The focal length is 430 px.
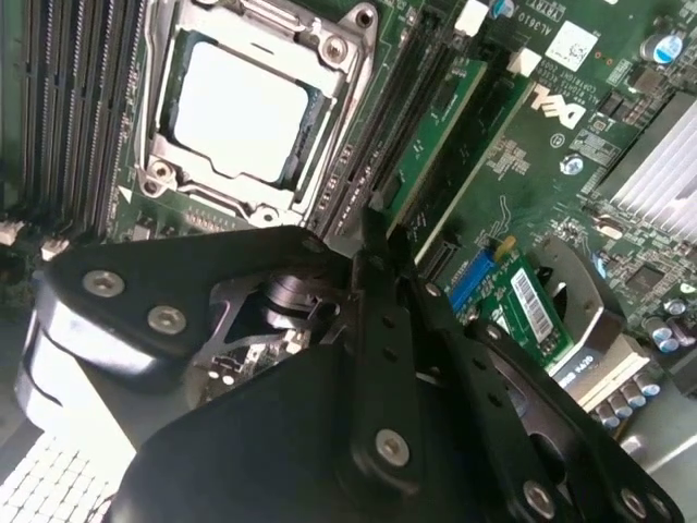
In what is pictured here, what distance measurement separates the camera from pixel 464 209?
0.178 metres

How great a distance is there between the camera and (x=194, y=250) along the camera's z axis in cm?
9.3

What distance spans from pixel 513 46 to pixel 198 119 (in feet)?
0.375

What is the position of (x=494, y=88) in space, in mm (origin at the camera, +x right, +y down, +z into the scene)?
(49, -57, 143)

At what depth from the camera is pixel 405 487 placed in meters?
0.061

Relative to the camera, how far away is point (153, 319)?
0.237 ft

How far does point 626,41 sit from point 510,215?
70 millimetres

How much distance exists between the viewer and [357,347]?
8.4 centimetres

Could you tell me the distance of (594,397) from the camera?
0.675 ft

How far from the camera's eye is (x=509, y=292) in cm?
15.9

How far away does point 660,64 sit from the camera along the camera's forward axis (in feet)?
0.474

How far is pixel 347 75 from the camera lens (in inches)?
5.93

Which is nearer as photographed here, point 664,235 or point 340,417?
point 340,417

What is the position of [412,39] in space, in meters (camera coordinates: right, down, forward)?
(0.022, -0.075, 0.146)

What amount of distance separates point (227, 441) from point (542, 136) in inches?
5.96

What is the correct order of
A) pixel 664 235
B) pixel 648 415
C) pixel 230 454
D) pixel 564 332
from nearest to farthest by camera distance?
pixel 230 454 < pixel 564 332 < pixel 664 235 < pixel 648 415

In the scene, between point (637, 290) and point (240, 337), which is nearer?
point (240, 337)

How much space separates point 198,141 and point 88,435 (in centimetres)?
11.9

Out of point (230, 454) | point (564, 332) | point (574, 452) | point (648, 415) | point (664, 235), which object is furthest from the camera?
point (648, 415)

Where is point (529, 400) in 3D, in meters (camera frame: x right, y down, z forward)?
(0.045, 0.035, 0.106)

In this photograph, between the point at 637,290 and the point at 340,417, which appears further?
the point at 637,290

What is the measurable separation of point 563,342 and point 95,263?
4.67 inches

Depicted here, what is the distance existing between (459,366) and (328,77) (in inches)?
4.25
